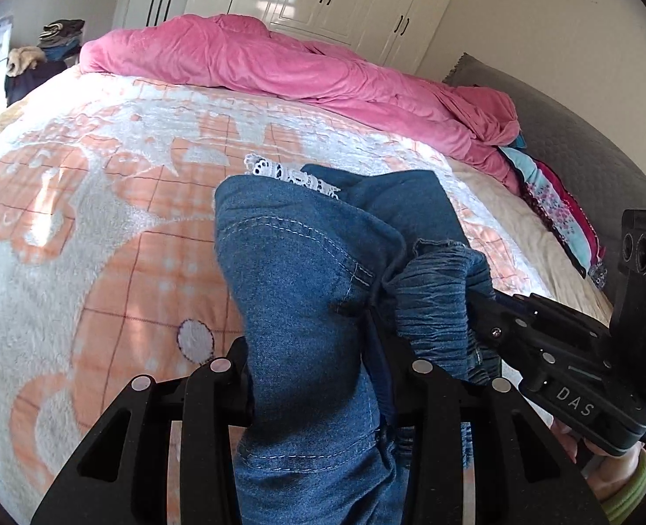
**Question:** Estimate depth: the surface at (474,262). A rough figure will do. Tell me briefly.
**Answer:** 12cm.

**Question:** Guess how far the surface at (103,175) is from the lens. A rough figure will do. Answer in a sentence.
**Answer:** I'd say 21cm.

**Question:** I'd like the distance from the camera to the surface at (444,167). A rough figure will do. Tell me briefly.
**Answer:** Looks like 61cm.

